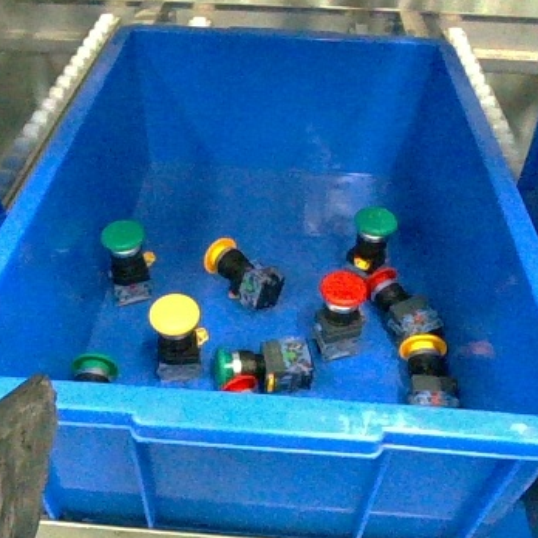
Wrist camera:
Prompt: Does the red button seen at [343, 291] appear on the left or right relative to the tool tip?
(1) right
(2) left
Response: (1) right

Prompt: How far is the red button seen at [343, 291] in front of your fingers, counting only the gripper's forward direction?
(1) 24.6 cm
(2) 35.8 cm
Response: (2) 35.8 cm

Prompt: gripper pushed 80 cm where it points... still short of the yellow button seen at [173, 314]?
(1) Yes
(2) No
Response: (2) No

